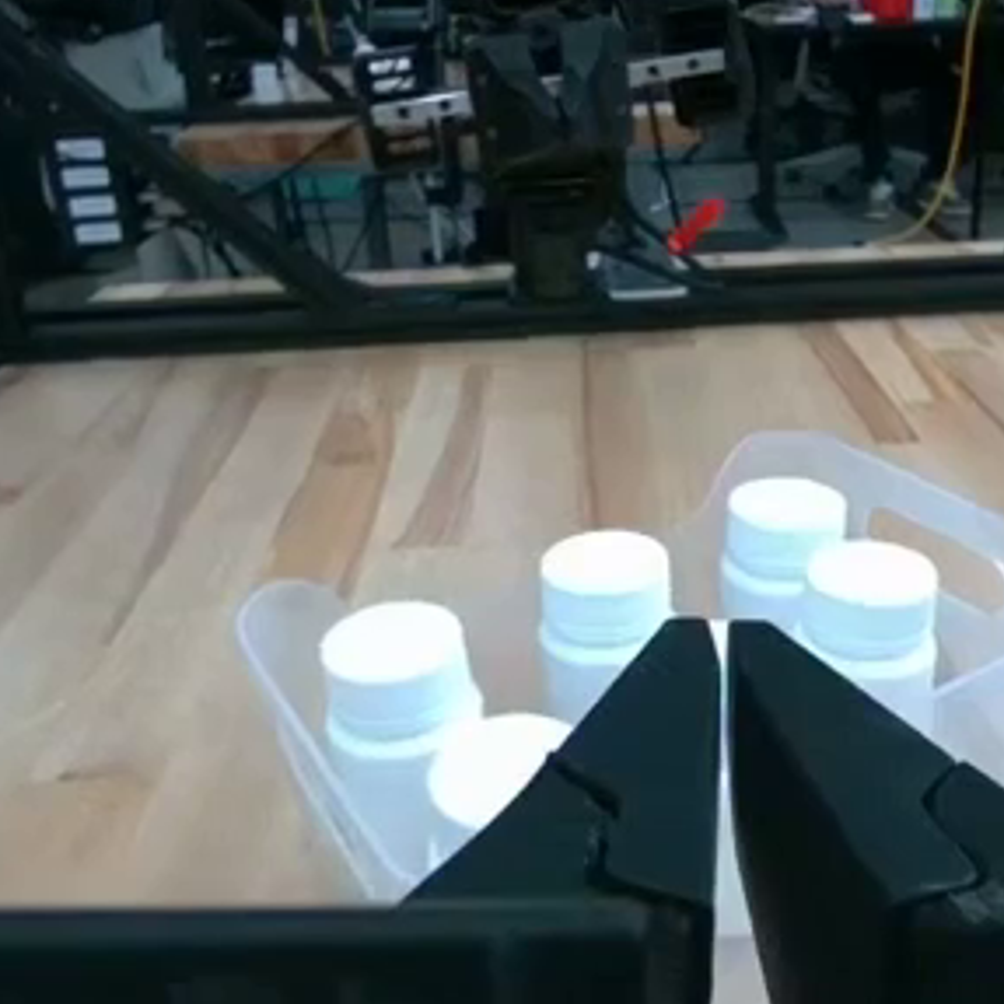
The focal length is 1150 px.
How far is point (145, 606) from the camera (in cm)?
45.6
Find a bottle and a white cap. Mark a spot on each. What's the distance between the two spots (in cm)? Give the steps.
Bottle: at (606, 568), depth ≈ 31.8 cm
White cap: at (869, 582), depth ≈ 30.0 cm
Difference across the image ≈ 6.9 cm
Depth difference = 31.8 - 30.0 = 1.8 cm
Distance = √(difference across the image² + depth difference²) = √(6.9² + 1.8²) = 7.1 cm
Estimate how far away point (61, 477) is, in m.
0.575
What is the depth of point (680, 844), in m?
0.065
